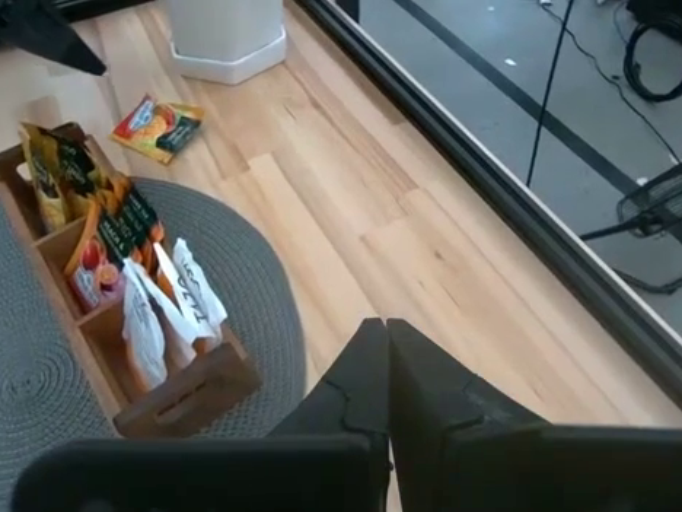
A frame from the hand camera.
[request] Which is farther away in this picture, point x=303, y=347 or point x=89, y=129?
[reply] Looks like point x=89, y=129.
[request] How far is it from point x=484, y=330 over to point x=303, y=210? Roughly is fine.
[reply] Roughly 170 millimetres in a straight line.
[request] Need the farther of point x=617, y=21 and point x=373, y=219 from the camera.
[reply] Point x=617, y=21 is deeper.
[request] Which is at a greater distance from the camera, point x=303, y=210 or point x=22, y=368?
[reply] That would be point x=303, y=210.
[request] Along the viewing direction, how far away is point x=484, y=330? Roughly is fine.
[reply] Roughly 324 millimetres.
